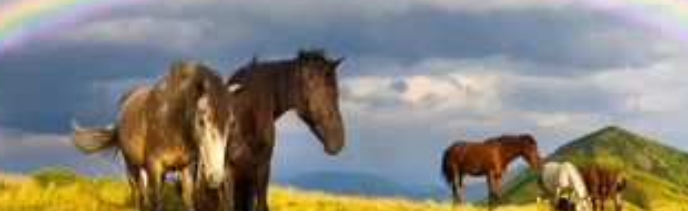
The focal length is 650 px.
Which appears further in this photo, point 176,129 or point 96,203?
point 96,203

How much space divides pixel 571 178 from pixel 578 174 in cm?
69

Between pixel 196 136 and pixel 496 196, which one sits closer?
pixel 196 136

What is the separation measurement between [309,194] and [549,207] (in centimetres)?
1719

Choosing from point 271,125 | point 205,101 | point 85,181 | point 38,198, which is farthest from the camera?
point 85,181

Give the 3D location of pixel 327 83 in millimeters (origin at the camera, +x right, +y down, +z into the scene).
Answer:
(-282, -375, 10971)

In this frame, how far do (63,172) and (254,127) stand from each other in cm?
948

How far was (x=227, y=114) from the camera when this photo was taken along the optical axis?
9.48m

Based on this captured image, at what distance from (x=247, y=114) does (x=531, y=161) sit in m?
17.1

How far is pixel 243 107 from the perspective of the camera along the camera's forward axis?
35.4 feet

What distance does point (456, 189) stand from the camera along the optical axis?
26.4 meters

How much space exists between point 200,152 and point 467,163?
1840cm

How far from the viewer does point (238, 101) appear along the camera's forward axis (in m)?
10.9

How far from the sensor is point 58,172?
58.1ft

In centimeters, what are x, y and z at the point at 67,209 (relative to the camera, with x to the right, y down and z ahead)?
(-566, 214, 1329)

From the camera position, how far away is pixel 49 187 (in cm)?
1510

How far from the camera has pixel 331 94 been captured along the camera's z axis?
434 inches

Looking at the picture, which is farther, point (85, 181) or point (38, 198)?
point (85, 181)

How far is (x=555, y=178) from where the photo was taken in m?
31.5

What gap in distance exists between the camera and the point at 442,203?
75.1ft

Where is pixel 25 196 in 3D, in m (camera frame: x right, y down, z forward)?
(-6.81, 1.95, 13.88)

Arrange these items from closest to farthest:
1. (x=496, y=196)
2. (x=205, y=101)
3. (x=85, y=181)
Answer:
1. (x=205, y=101)
2. (x=85, y=181)
3. (x=496, y=196)

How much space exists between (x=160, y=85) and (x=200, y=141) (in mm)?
1711
